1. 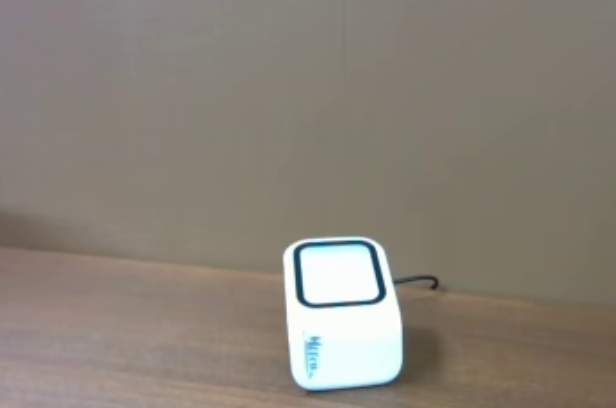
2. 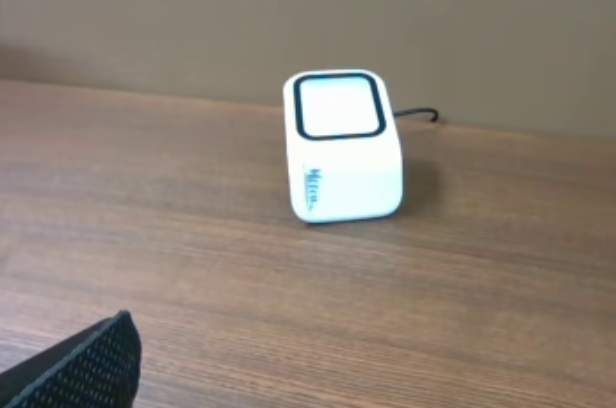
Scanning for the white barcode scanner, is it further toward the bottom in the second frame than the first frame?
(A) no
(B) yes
A
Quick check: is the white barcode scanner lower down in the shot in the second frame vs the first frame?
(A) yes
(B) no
B
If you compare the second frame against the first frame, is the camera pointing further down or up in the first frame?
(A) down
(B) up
B
